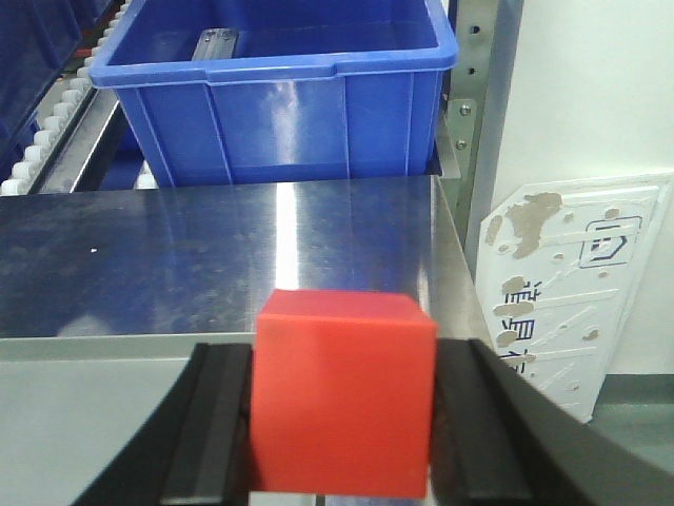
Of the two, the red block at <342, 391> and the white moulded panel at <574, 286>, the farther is the white moulded panel.
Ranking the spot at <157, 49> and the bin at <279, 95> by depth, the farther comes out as the spot at <157, 49>.
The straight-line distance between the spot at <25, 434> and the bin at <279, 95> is 0.345m.
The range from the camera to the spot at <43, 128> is 0.739m.
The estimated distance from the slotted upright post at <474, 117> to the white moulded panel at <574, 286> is 0.475m.
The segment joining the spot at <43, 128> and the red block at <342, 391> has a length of 0.782m.
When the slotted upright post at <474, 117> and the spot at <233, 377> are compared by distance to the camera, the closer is the spot at <233, 377>.
